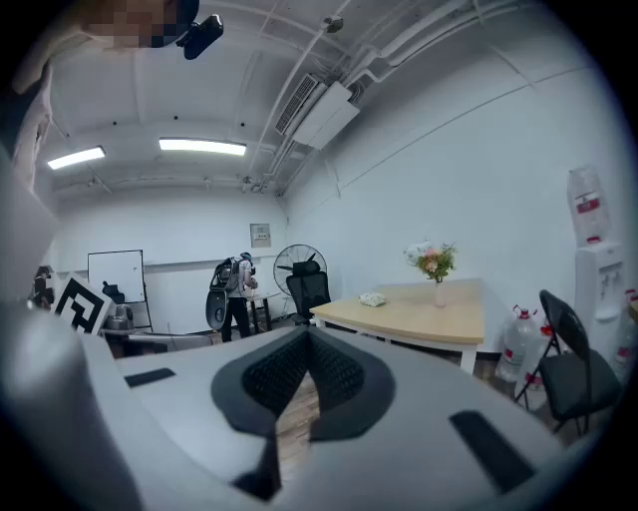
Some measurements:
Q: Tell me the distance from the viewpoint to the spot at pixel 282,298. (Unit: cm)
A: approximately 324 cm
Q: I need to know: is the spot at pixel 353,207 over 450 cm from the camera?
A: nope
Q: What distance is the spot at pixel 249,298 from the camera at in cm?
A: approximately 208 cm
